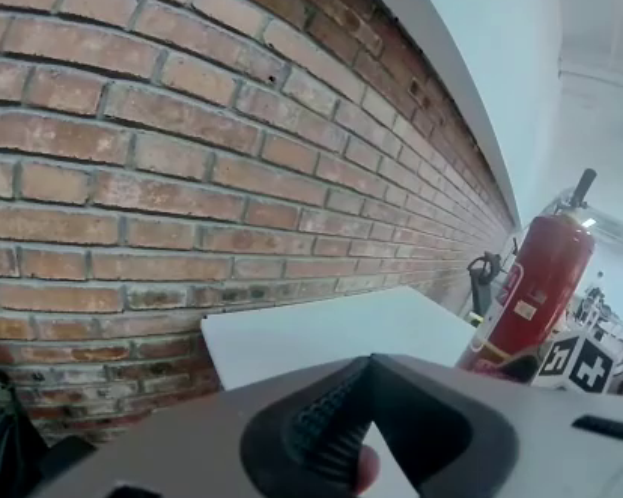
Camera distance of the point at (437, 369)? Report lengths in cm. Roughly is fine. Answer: 8 cm
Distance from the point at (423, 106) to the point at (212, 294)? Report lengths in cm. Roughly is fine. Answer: 72 cm
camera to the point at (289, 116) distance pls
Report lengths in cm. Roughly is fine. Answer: 38 cm
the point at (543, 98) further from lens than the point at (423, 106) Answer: yes
